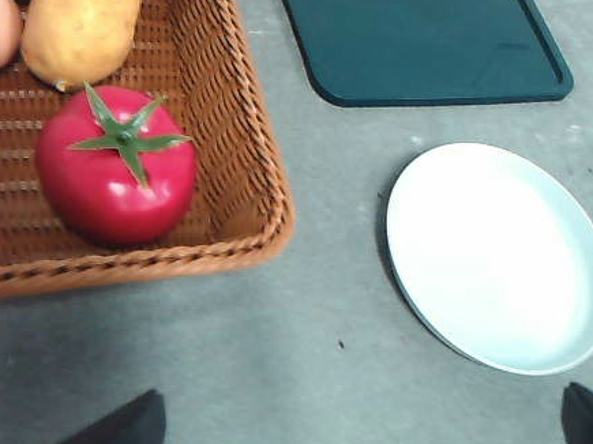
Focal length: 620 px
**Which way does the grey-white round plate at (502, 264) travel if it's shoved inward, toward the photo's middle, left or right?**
Left

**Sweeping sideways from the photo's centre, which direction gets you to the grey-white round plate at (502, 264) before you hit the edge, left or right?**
Right

